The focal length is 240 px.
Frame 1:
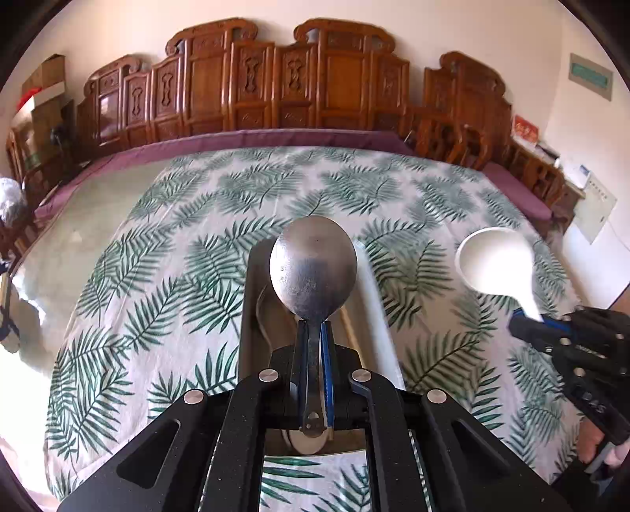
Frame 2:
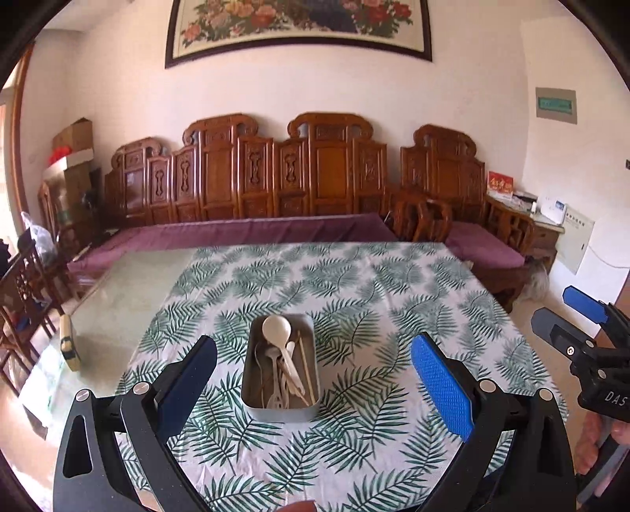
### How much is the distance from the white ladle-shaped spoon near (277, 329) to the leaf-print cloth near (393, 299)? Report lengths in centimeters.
31.4

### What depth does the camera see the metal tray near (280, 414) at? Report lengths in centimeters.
31.0

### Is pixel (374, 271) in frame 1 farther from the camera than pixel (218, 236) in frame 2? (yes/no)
no

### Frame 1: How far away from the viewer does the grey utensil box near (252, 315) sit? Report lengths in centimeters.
22.1

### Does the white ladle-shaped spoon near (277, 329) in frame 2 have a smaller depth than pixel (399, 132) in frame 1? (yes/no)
yes

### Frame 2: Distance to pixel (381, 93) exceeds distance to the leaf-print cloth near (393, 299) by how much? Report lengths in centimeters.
59.8

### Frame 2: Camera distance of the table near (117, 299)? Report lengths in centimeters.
57.2

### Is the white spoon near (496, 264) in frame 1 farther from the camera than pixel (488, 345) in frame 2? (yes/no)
no

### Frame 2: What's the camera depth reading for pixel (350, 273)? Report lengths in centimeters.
70.4

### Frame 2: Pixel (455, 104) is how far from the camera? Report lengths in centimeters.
118.8

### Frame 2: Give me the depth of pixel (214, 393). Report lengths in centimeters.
36.7

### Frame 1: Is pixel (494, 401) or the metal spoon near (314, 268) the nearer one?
metal spoon near (314, 268)

